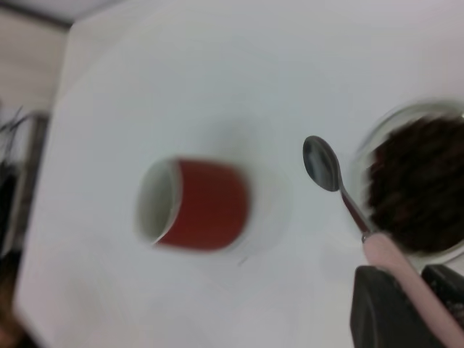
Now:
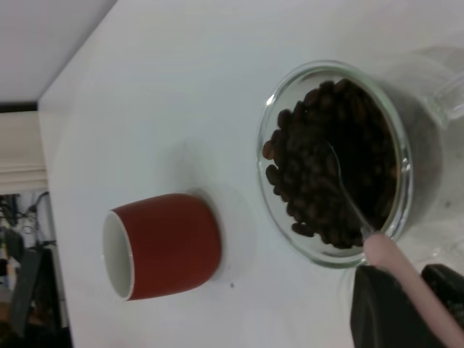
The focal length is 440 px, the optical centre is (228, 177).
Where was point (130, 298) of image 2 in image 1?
[158, 241]
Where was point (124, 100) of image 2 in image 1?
[180, 59]
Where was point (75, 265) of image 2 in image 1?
[56, 195]
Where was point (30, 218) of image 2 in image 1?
[4, 135]
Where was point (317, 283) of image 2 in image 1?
[338, 280]
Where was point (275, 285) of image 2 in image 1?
[292, 271]
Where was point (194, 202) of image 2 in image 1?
[234, 176]
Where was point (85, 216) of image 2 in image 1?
[88, 152]
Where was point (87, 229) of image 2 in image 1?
[85, 165]
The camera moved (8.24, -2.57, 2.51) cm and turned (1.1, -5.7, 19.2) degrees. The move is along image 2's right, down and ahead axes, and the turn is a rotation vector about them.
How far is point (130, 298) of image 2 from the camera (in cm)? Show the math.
In image 1: (158, 241)
Lens distortion: small
With the camera's turn undone = (158, 241) rotated by (-1.1, 5.7, -19.2) degrees = (227, 261)
Shift in x = 227 − 130 = 97 px
Pixels from centre = 227 − 228 = -1 px
Depth = (focal length × move right − pixels from centre × move ahead) / shift = (440 × 8.24 − (-1) × 2.51) / 97 = (3625.6 − (-2.51)) / 97 = 3628.11 / 97 = 37.4 cm
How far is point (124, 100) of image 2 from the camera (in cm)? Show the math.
In image 1: (180, 59)
Lens distortion: small
With the camera's turn undone = (180, 59) rotated by (-1.1, 5.7, -19.2) degrees = (189, 84)
Shift in x = 189 − 124 = 65 px
Pixels from centre = 189 − 228 = -39 px
Depth = (focal length × move right − pixels from centre × move ahead) / shift = (440 × 8.24 − (-39) × 2.51) / 65 = (3625.6 − (-97.89)) / 65 = 3723.49 / 65 = 57.3 cm
